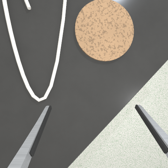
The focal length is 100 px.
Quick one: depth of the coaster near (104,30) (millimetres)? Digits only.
153

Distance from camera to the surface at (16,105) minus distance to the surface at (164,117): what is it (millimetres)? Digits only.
-784

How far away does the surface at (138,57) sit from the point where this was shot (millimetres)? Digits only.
164

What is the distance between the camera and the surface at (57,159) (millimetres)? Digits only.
160

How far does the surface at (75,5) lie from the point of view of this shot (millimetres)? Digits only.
151

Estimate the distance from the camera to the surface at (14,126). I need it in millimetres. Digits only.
152

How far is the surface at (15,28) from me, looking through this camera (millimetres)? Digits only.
146

